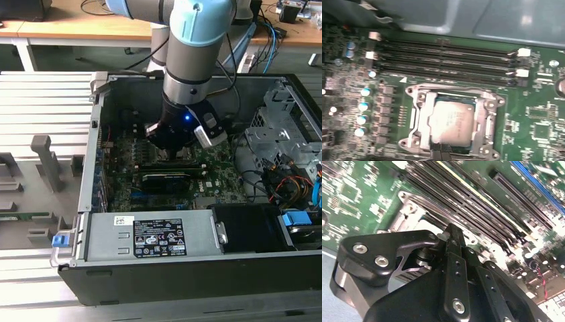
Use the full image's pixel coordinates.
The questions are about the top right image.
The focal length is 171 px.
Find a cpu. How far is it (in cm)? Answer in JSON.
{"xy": [452, 122], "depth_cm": 17.1}
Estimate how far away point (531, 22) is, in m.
0.140
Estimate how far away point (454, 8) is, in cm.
13.4
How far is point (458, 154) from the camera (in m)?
0.171
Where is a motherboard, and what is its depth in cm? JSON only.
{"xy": [533, 122], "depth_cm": 17.7}
